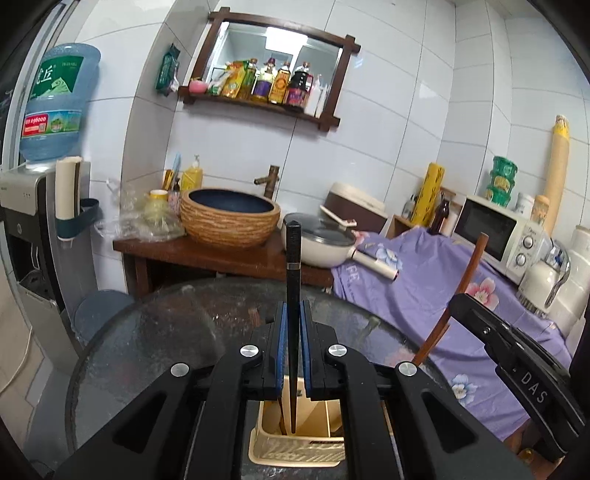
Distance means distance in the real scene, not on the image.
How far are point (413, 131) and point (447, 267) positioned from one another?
0.798 m

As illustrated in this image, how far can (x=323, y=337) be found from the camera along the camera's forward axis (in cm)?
8.6

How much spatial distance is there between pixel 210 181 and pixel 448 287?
1.167 metres

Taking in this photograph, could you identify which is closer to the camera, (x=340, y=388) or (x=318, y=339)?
(x=340, y=388)

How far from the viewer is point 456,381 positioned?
49.8 cm

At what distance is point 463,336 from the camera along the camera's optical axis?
0.566 metres

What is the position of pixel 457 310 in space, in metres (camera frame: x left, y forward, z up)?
(-0.113, 0.123, -0.043)

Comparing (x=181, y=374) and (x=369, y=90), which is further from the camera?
(x=369, y=90)

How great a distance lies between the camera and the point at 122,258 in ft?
2.230

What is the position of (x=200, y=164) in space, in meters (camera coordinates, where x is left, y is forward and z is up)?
(0.453, 0.969, 0.403)

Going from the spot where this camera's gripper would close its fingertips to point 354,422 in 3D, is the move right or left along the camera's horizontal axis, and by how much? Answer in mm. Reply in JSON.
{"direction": "right", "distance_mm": 16}

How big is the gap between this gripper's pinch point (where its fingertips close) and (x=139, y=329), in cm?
40.5

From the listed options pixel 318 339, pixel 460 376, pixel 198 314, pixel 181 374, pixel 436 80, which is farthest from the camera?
pixel 436 80

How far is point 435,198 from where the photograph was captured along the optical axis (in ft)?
3.373

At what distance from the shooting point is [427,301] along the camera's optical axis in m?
0.722

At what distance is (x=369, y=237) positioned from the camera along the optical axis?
3.009 feet

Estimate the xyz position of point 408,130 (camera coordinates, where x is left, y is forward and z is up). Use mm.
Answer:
(-650, 1045, 674)

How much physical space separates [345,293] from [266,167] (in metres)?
0.683

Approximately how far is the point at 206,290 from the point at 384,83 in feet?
4.206

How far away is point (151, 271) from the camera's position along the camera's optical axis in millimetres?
705

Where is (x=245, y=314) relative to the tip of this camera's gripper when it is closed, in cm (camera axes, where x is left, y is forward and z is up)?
(11.5, 37.2, -12.0)

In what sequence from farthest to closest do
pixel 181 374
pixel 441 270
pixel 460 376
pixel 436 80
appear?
pixel 436 80 → pixel 441 270 → pixel 460 376 → pixel 181 374

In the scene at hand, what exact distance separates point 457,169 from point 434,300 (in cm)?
78.8

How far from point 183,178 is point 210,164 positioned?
15.0 cm

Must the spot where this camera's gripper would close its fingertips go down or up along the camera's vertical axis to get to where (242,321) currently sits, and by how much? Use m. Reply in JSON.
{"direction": "down", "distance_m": 0.129}

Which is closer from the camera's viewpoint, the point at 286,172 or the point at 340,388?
the point at 340,388

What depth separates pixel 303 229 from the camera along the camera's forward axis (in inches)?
30.58
